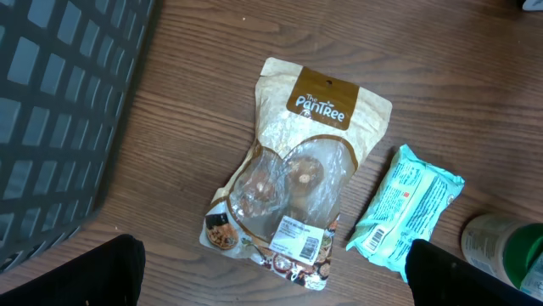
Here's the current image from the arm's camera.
- Which way, left or right, should the bottle near x=502, y=239 be pushed, as seen from the camera, to bring it to the middle of the picture?
= left
- Suppose the image is mirrored across its horizontal midline. Is the bottle near x=502, y=239 then right or left of centre?
= right
